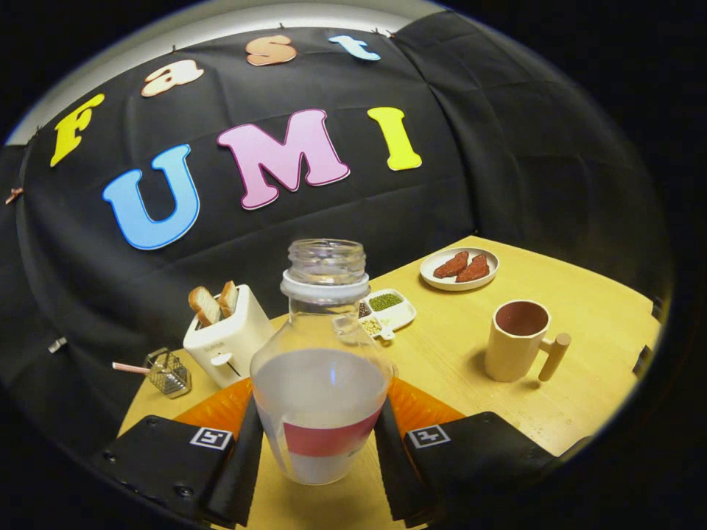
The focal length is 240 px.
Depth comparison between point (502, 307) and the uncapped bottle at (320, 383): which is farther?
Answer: point (502, 307)
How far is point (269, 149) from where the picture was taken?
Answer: roughly 58.6 centimeters
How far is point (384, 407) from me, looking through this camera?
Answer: roughly 9.7 centimeters
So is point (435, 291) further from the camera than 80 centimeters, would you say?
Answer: no
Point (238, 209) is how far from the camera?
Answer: roughly 59.2 centimeters
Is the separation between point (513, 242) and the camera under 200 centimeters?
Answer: yes
